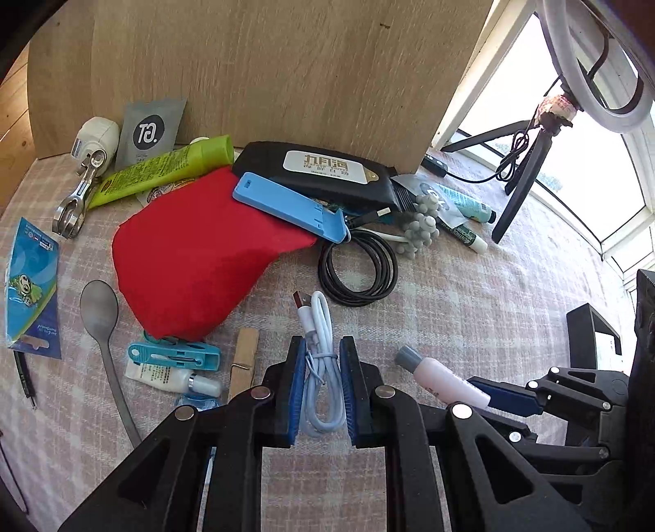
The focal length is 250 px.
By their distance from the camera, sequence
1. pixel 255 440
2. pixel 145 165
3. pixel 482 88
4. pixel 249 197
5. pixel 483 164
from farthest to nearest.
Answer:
pixel 483 164 > pixel 482 88 > pixel 145 165 > pixel 249 197 > pixel 255 440

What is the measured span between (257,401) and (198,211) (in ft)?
0.37

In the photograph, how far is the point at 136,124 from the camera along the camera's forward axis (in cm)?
16.2

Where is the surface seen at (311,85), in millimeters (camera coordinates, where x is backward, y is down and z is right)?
(-169, -164, -11)

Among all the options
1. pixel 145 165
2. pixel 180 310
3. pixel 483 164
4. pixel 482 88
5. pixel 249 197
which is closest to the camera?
pixel 180 310

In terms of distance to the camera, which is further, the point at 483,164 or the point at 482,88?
the point at 483,164

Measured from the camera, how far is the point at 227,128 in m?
0.20

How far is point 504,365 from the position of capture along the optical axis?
0.18 metres

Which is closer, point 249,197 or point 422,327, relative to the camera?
point 249,197

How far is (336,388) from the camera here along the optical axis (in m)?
0.11

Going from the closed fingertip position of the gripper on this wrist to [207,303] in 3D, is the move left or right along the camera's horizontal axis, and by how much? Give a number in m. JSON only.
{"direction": "left", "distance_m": 0.060}

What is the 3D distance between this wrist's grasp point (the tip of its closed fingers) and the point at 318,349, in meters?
0.01

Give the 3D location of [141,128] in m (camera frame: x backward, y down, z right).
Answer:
(-0.165, -0.147, -0.179)

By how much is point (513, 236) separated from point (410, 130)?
8.55 inches

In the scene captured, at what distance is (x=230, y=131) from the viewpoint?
199 millimetres

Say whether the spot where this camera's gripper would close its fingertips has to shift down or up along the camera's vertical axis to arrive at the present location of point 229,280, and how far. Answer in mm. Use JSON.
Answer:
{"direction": "up", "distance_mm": 33}

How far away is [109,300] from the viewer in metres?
0.13

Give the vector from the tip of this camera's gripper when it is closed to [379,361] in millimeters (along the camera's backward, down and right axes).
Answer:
(-32, 22, 38)

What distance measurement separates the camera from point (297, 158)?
19.0 centimetres

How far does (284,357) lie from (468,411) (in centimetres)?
11.3

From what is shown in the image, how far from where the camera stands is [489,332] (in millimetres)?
196

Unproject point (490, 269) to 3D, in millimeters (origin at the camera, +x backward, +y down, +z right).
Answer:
(-232, -9, 182)

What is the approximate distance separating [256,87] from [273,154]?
69 mm

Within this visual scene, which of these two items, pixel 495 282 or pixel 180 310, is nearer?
pixel 180 310

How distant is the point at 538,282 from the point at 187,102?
0.47 meters

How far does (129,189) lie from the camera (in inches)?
6.00

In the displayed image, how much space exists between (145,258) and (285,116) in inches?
6.62
